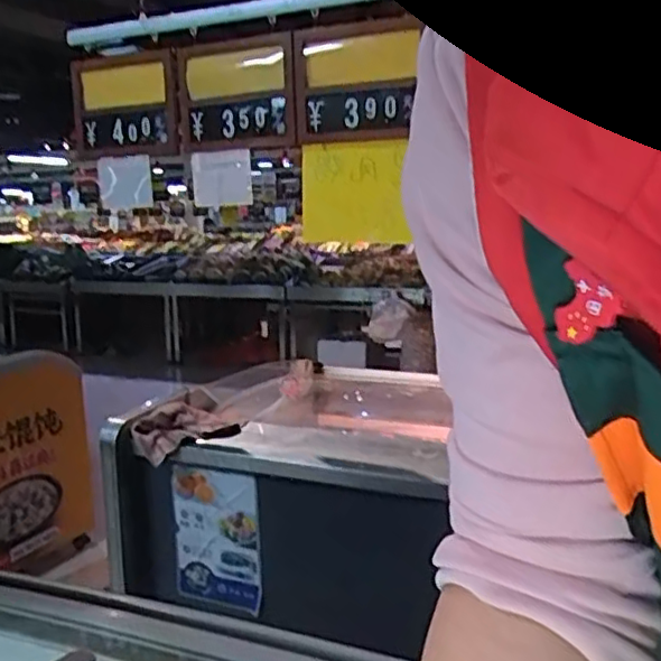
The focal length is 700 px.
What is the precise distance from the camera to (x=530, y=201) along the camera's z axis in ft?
0.754

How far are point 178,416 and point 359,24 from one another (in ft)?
2.679

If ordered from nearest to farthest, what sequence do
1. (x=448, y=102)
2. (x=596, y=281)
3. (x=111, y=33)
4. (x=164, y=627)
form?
1. (x=596, y=281)
2. (x=448, y=102)
3. (x=164, y=627)
4. (x=111, y=33)

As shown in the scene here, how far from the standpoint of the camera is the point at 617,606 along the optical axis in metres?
0.310

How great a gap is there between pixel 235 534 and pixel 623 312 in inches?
46.81

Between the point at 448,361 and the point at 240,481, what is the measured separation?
3.310 feet

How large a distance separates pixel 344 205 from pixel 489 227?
108.8 centimetres

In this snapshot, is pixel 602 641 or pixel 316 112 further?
pixel 316 112

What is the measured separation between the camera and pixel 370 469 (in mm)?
1183

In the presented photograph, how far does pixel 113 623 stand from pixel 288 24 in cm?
113.7

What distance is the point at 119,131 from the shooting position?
1438 mm

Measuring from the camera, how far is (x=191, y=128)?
4.591 feet

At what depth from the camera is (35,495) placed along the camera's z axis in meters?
2.390

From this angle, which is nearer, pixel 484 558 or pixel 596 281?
pixel 596 281

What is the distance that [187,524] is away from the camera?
136.1 centimetres

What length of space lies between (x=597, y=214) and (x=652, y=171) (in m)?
0.018

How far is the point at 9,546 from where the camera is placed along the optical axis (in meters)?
2.290

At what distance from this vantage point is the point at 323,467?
3.915ft

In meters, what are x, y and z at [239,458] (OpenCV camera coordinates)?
(-0.166, 0.233, 1.271)

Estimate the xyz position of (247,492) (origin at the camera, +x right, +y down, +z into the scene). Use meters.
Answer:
(-0.155, 0.300, 1.294)

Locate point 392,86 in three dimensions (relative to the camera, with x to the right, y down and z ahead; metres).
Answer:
(0.113, -0.442, 1.266)

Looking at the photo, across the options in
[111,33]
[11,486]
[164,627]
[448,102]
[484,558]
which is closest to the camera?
[448,102]

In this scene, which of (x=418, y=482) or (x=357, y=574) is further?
(x=357, y=574)
